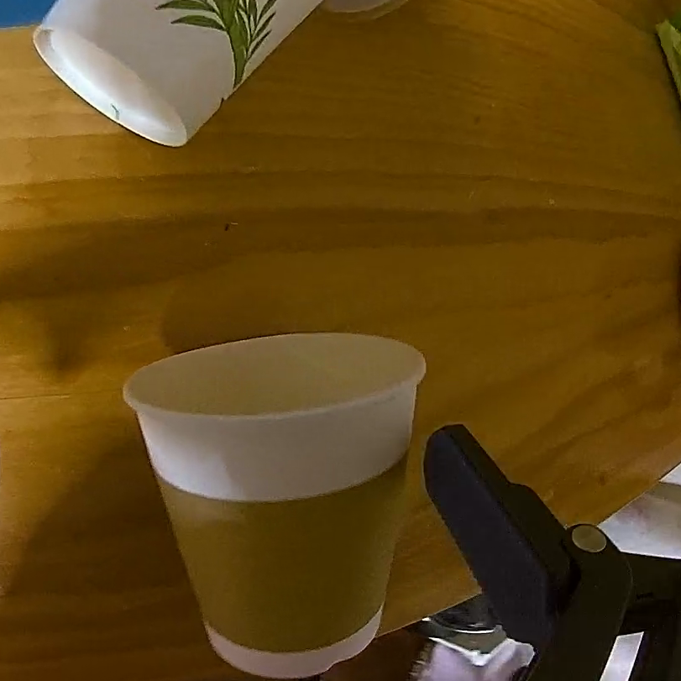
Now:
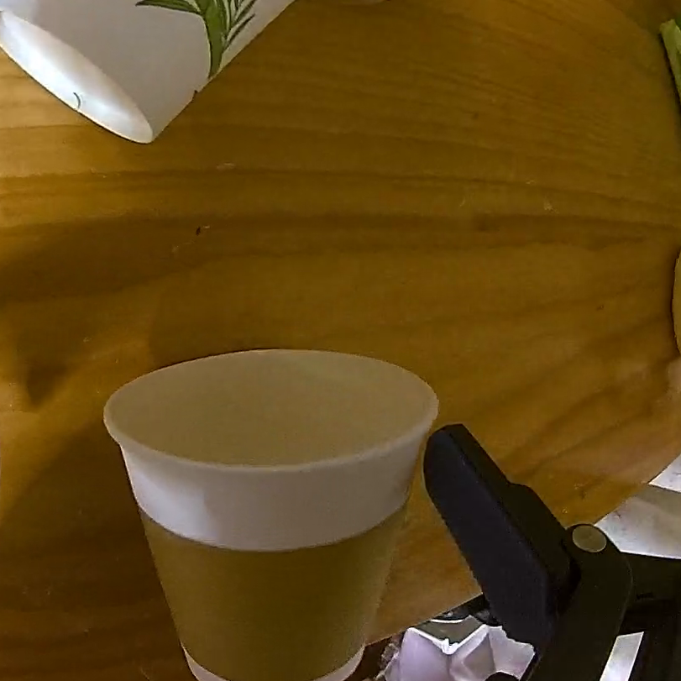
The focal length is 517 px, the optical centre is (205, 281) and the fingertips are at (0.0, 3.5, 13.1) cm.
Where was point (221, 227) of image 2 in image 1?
[247, 223]
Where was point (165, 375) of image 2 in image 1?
[190, 356]
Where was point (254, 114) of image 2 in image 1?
[272, 123]
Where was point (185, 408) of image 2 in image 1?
[204, 381]
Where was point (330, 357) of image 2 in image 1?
[342, 336]
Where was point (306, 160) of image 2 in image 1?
[322, 163]
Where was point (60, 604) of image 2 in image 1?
[100, 585]
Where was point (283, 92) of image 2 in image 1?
[297, 103]
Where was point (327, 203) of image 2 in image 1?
[341, 201]
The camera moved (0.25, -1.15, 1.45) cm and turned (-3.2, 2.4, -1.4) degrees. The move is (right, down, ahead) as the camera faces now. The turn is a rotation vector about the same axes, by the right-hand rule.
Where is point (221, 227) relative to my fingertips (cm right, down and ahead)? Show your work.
Match in image 1: (247, 223)
Lens distortion: small
With the camera's turn undone = (247, 223) rotated by (3.2, -2.4, 1.4) degrees = (227, 195)
Shift in y = 195 - 227 = -32 px
Pixels from centre = 195 - 281 = -86 px
Depth = (focal length * move down - pixels from centre * move ahead) / shift = (517 * (-1.15) - (-86) * 1.45) / (-32) = (-594.55 - (-124.7)) / (-32) = -469.85 / (-32) = 14.7 cm
Right of the camera = (x - centre x) * depth / focal length = (221 - 205) * 14.7 / 517 = 0.5 cm
Down from the camera = (y - centre y) * depth / focal length = (227 - 281) * 14.7 / 517 = -1.5 cm
From the fingertips = (right, down, depth) - fingertips = (0.5, -1.5, 14.7) - (0.0, 3.5, 13.1) = (0.5, -5.0, 1.6) cm
Between the fingers? no
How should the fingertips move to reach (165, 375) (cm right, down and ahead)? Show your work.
Match in image 1: (190, 356)
Lens distortion: small
With the camera's turn undone = (190, 356) rotated by (3.2, -2.4, 1.4) degrees = (167, 326)
Shift in y = 326 - 375 = -49 px
Pixels from centre = 326 - 281 = 45 px
Depth = (focal length * move down - pixels from centre * move ahead) / shift = (517 * (-1.15) - 45 * 1.45) / (-49) = (-594.55 - 65.25) / (-49) = -659.8 / (-49) = 13.5 cm
Right of the camera = (x - centre x) * depth / focal length = (165 - 205) * 13.5 / 517 = -1.0 cm
Down from the camera = (y - centre y) * depth / focal length = (375 - 281) * 13.5 / 517 = 2.5 cm
From the fingertips = (right, down, depth) - fingertips = (-1.0, 2.5, 13.5) - (0.0, 3.5, 13.1) = (-1.0, -1.0, 0.4) cm
Between the fingers? maybe
